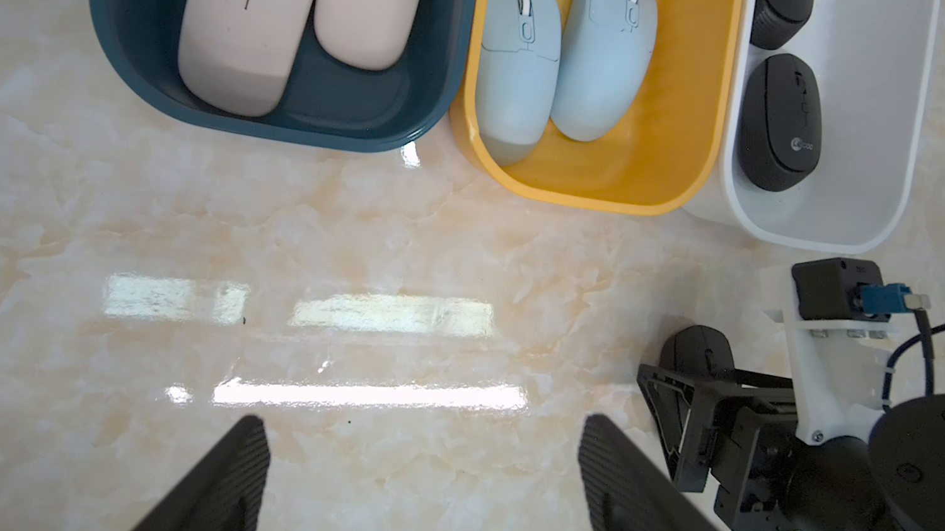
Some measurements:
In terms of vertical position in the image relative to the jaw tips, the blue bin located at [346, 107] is further up.
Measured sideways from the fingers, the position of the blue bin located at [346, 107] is 5.0 cm to the left.
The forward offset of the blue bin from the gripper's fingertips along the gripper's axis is 19.6 cm.
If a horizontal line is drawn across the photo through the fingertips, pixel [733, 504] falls below it.
